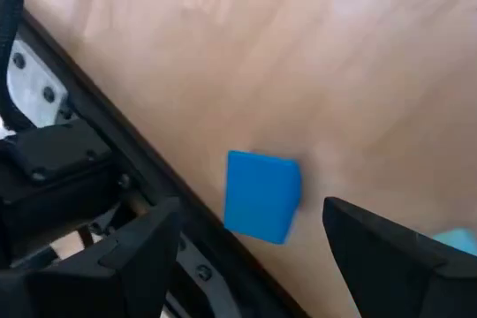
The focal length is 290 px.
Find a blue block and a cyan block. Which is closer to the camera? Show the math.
Blue block: at (262, 194), depth ~ 12.8 cm
Cyan block: at (459, 240), depth ~ 10.7 cm
Depths: 10.7 < 12.8
Closer to the camera: cyan block
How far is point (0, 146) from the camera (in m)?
0.120
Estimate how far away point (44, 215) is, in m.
0.132
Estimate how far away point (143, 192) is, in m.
0.161
